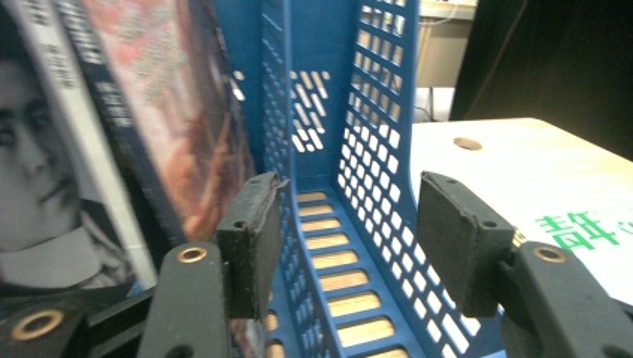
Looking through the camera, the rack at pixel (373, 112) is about 271 millimeters away.
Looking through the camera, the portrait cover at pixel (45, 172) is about 192 millimeters away.
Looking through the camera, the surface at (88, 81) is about 83 millimeters away.
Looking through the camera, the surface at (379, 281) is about 269 millimeters away.
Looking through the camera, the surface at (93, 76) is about 82 millimeters away.
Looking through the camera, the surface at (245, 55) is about 278 millimeters away.
